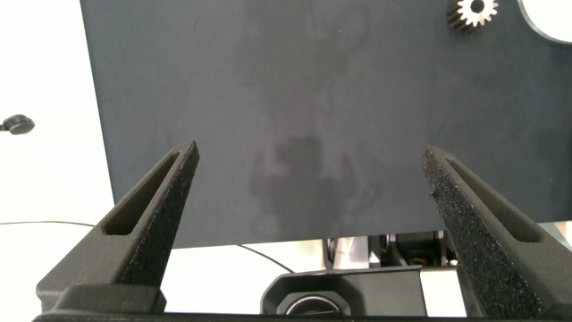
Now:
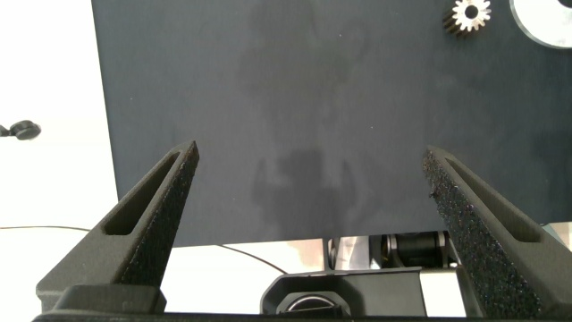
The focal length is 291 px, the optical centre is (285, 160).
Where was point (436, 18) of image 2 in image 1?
[440, 12]
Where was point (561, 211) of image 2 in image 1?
[563, 210]
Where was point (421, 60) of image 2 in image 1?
[424, 56]
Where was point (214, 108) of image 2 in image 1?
[210, 107]
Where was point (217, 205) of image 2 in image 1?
[215, 205]
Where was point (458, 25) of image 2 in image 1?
[463, 20]
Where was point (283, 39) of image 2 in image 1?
[281, 35]
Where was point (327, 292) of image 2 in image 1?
[327, 292]
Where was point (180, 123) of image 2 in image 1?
[176, 122]
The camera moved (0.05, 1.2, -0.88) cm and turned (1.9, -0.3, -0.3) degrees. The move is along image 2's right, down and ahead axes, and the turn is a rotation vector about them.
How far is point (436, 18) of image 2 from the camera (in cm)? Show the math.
Same point in image 1: (440, 12)
Lens distortion: small
Corrected for the turn = (440, 12) rotated by (-1.9, 0.3, 0.3) degrees = (440, 24)
Shift in y = 24 − 18 = 6 px, too small to triangulate
Depth by eye ≈ 35.7 cm
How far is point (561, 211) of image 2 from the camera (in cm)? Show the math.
Same point in image 1: (563, 210)
Lens distortion: small
Corrected for the turn = (563, 210) rotated by (-1.9, 0.3, 0.3) degrees = (567, 222)
Shift in y = 222 − 211 = 11 px
Pixels from centre = 222 − 160 = 62 px
Depth = (focal length × move down − pixels from centre × move ahead) / shift = (291 × 1.2 − 62 × (-0.88)) / 11 = (349.2 − (-54.56)) / 11 = 403.76 / 11 = 36.7 cm
